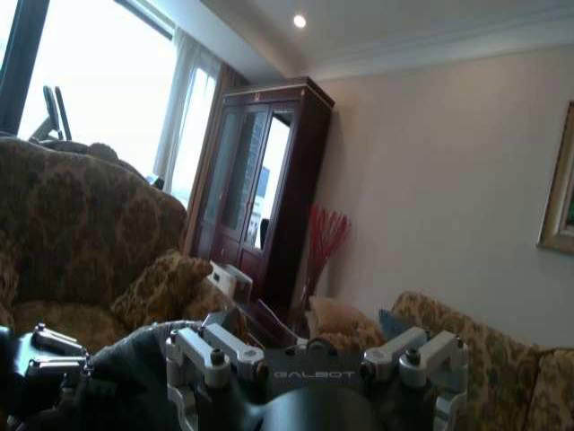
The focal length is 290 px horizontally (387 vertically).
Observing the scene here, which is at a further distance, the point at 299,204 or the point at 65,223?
the point at 299,204

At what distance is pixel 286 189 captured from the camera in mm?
2780

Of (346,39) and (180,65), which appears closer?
(346,39)

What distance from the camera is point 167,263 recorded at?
5.060 feet

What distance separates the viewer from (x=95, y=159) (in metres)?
1.59

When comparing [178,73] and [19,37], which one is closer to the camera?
[19,37]

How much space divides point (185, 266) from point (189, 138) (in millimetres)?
2761

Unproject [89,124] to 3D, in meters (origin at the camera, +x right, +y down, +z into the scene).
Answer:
(-2.317, -0.832, 3.331)

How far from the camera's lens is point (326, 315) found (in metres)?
2.02

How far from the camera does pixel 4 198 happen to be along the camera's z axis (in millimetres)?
1300

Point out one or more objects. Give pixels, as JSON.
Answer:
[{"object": "bin", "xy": [126, 378]}]

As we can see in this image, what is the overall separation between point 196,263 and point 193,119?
2817 millimetres

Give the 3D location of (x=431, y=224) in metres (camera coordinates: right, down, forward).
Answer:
(1.046, 0.023, 2.156)

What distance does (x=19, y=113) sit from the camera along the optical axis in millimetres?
2993

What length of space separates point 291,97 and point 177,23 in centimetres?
160.9

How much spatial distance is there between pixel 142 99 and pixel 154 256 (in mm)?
2539

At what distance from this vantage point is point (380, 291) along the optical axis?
233.6cm

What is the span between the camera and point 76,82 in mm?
3228
